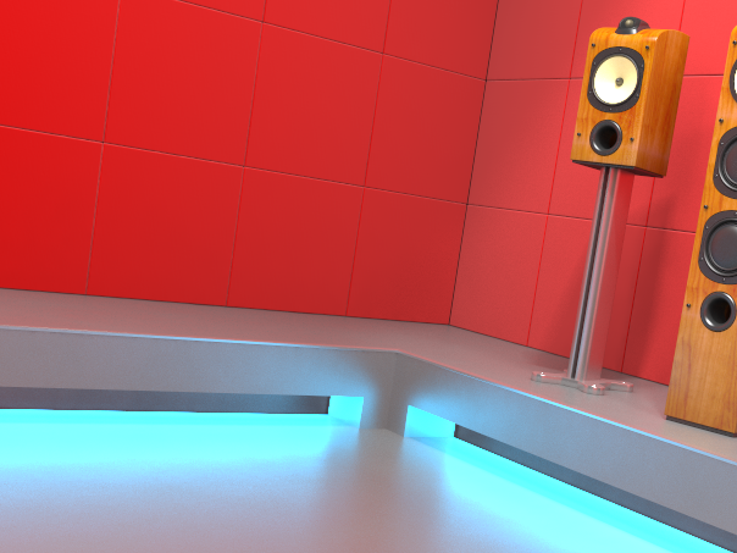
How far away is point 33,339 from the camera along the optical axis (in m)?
2.77

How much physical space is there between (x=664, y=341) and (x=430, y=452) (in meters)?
0.91

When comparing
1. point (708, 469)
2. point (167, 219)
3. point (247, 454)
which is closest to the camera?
point (708, 469)

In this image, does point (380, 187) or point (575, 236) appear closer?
point (575, 236)

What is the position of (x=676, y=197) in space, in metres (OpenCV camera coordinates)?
(1.00, -0.26, 3.48)

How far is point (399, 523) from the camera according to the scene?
2344 mm

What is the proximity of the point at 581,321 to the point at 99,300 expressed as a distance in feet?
5.06

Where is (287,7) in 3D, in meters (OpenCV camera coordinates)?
(-0.28, -0.94, 3.90)

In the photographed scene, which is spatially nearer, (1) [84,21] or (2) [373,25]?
(1) [84,21]

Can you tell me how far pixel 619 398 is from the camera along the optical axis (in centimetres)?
298

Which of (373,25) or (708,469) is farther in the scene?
(373,25)

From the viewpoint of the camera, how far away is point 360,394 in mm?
3302

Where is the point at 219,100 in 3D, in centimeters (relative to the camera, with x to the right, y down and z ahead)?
(-51, -60, 381)

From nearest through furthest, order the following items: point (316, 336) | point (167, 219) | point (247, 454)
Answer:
1. point (247, 454)
2. point (316, 336)
3. point (167, 219)

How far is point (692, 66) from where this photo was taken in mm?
3483

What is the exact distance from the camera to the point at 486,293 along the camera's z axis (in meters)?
4.27

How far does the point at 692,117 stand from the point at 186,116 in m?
1.68

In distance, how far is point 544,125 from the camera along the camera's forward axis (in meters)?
4.07

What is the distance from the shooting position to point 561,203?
394 centimetres

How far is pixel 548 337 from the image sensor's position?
394 centimetres

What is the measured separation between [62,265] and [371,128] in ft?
4.11

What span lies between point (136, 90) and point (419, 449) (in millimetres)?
1520

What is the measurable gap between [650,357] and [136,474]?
1799mm
